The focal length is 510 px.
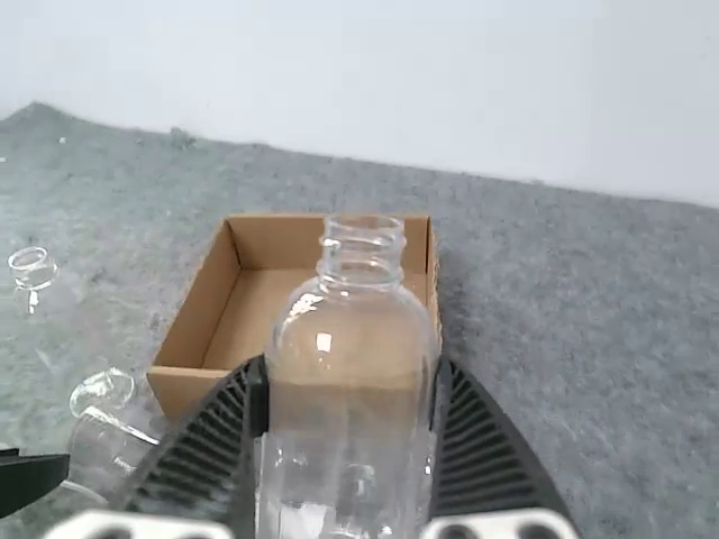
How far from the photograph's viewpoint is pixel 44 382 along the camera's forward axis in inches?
13.88

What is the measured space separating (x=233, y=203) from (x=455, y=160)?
0.812ft

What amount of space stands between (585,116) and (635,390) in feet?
0.895

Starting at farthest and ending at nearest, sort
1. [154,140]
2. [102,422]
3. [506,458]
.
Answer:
[154,140] → [102,422] → [506,458]

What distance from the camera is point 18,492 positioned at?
0.212 metres

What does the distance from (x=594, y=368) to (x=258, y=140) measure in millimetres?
469

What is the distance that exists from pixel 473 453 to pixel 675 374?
0.336 m

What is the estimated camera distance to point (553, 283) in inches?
16.56

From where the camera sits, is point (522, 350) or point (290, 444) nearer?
point (290, 444)

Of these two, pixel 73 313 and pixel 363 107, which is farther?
pixel 363 107

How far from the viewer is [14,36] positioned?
66.5 centimetres

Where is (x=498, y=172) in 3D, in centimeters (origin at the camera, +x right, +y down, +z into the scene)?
(14.1, -10.8, 55.8)

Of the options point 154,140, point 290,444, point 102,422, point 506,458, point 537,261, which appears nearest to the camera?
point 506,458

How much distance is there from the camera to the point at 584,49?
453mm

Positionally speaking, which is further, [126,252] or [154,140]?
[154,140]

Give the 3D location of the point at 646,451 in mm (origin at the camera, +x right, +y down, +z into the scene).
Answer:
(175, 115, 321)

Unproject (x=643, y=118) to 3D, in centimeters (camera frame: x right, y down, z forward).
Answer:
(25.7, -14.3, 47.8)

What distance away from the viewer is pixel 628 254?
17.64 inches

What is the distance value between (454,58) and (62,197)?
16.74 inches

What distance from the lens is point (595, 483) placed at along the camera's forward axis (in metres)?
0.307

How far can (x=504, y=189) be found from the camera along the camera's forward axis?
20.43 inches

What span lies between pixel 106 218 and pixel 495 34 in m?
0.411

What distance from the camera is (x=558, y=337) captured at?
1.251ft
